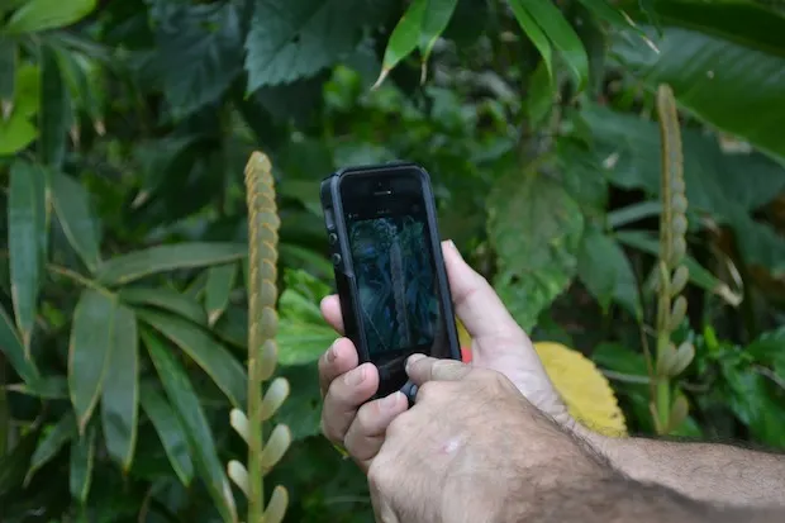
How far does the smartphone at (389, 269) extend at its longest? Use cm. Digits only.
12.9

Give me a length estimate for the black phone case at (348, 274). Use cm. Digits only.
12.7

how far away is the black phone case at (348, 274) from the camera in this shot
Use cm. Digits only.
72.5

